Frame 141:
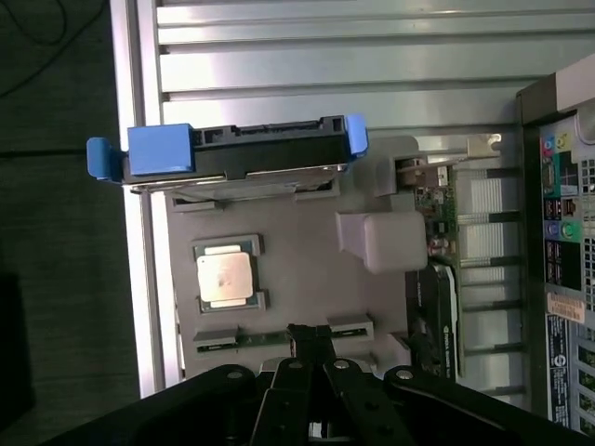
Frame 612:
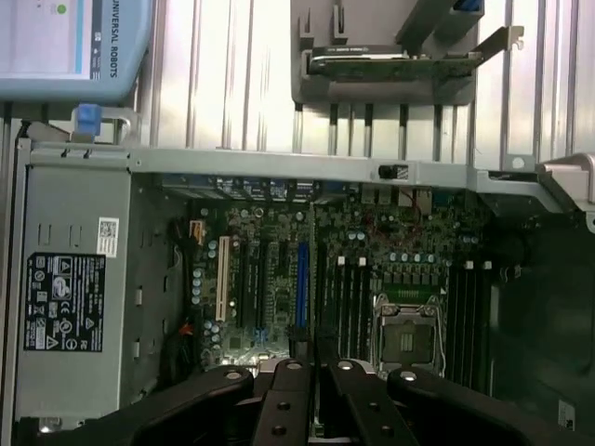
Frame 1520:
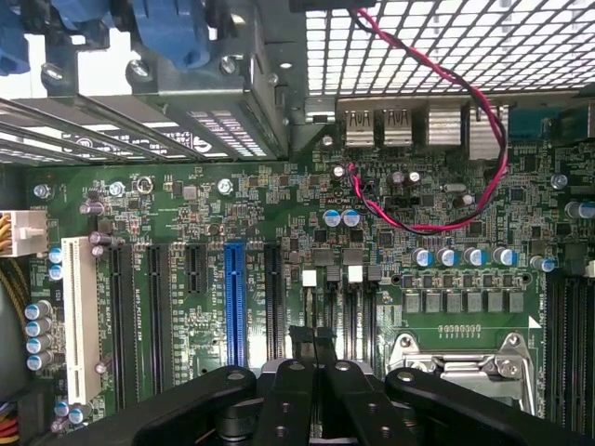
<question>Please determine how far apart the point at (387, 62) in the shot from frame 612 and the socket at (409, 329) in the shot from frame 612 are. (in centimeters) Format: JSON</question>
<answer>{"value_cm": 27.0}</answer>
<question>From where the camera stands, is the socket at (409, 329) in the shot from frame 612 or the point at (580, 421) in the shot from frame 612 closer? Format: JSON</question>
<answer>{"value": "point at (580, 421) in the shot from frame 612"}</answer>
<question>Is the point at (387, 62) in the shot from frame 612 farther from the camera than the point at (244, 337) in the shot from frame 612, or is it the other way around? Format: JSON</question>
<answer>{"value": "point at (244, 337) in the shot from frame 612"}</answer>
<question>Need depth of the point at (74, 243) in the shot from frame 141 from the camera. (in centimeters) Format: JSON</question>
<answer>{"value_cm": 113.3}</answer>
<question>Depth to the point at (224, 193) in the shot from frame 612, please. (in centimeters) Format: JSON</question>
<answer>{"value_cm": 32.7}</answer>
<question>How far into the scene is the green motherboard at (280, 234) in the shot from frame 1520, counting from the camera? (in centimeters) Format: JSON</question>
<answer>{"value_cm": 19.3}</answer>
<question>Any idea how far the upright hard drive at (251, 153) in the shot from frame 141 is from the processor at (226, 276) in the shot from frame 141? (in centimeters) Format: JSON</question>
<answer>{"value_cm": 15.7}</answer>
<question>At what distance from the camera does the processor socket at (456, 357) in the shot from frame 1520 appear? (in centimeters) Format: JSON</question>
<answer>{"value_cm": 18.7}</answer>
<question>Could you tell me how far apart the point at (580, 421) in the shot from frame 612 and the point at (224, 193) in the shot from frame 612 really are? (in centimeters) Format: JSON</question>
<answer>{"value_cm": 33.3}</answer>
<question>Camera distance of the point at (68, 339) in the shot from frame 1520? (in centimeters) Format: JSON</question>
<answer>{"value_cm": 18.5}</answer>
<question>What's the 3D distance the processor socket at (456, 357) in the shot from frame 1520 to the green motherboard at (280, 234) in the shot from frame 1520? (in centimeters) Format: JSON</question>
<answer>{"value_cm": 11.1}</answer>
